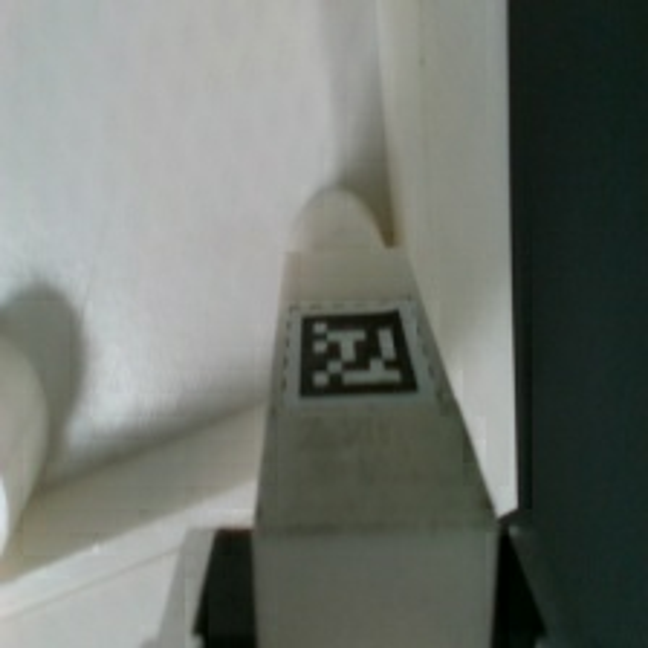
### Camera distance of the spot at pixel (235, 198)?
Close to 140 mm.

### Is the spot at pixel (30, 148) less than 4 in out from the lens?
No

